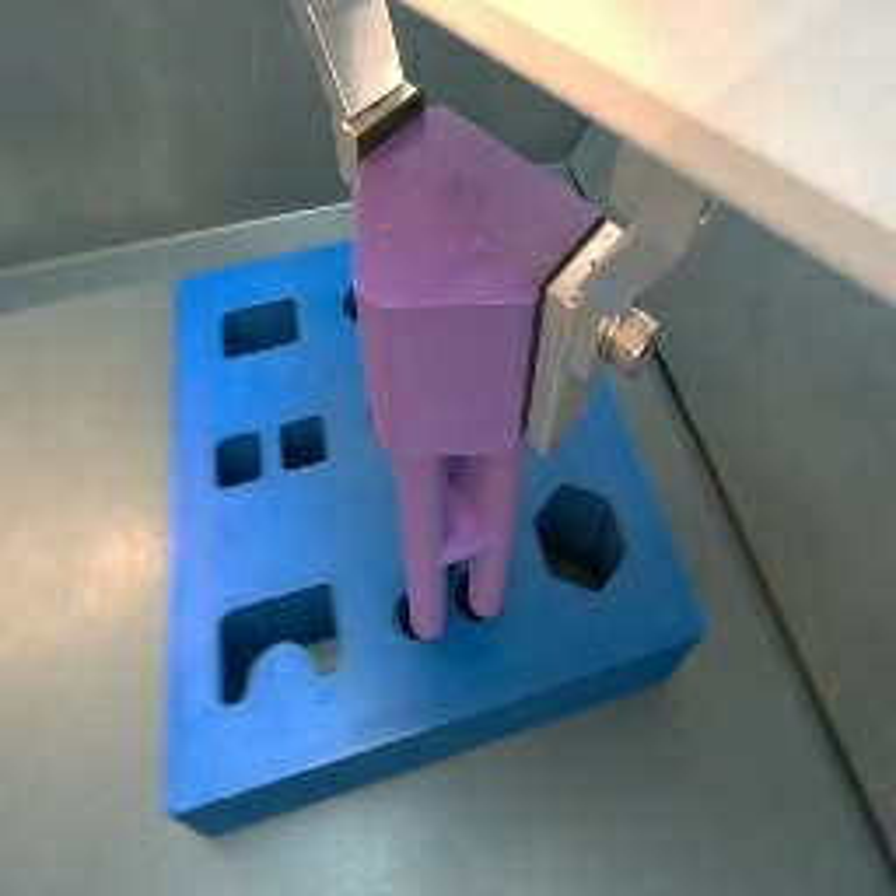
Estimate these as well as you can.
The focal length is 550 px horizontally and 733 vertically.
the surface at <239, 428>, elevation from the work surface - 50 millimeters
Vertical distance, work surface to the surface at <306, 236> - 0 millimeters
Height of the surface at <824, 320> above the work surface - 73 millimeters
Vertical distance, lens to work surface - 278 millimeters
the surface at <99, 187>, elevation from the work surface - 39 millimeters
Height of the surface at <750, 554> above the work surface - 0 millimeters
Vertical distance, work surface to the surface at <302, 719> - 50 millimeters
